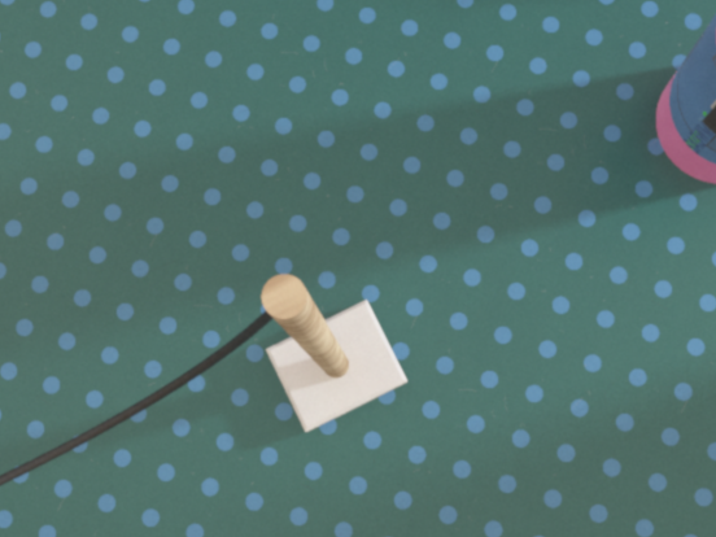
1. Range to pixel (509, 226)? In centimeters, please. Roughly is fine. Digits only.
75
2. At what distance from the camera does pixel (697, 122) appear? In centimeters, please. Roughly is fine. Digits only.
67
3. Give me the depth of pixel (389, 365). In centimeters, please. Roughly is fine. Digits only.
72
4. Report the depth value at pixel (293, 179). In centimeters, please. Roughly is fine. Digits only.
76
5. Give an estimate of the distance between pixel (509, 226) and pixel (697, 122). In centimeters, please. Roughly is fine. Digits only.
13
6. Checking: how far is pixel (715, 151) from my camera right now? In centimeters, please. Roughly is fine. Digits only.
69
